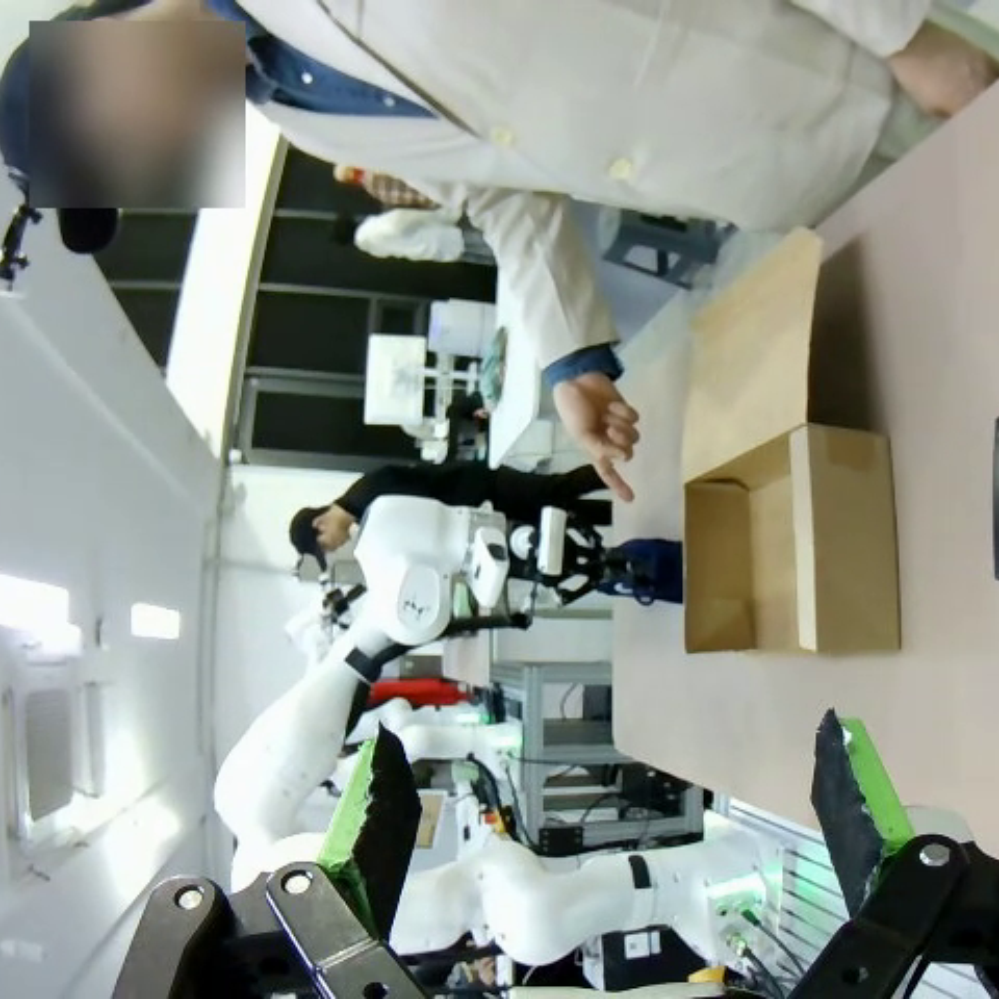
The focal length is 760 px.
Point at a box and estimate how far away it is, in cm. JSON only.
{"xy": [796, 469], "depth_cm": 59.0}
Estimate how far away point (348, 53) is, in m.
0.55
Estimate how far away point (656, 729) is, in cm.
105.2
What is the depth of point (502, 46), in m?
0.54
